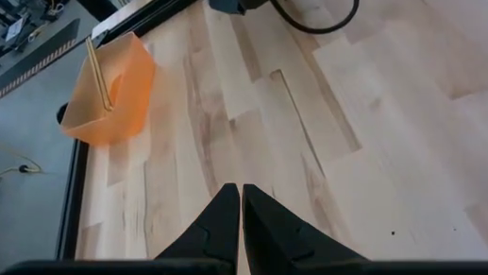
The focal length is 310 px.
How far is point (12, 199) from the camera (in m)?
2.292
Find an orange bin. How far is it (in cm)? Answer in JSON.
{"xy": [118, 111], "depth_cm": 45.5}
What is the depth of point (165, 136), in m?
0.460
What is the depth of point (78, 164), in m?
0.518
